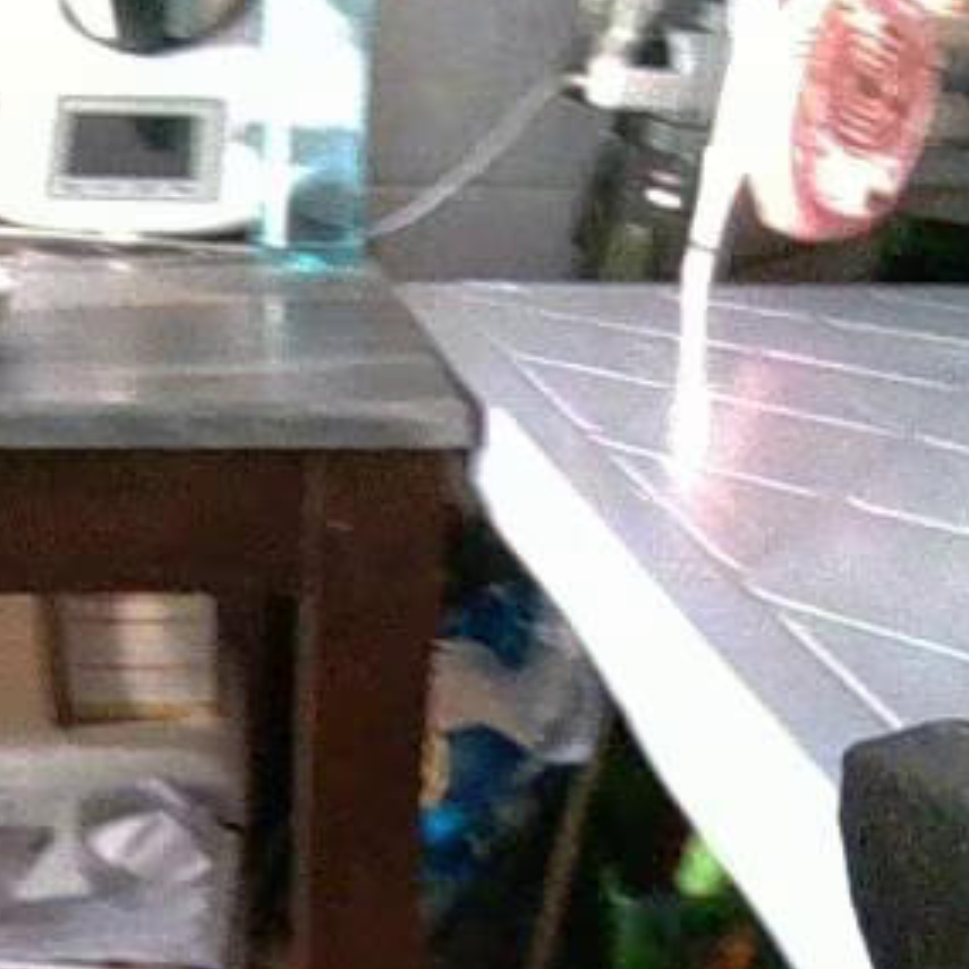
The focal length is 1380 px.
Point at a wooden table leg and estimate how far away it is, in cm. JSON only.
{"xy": [372, 572], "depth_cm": 64.9}
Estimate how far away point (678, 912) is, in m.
1.10
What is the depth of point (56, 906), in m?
1.03
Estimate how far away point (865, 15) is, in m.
0.81
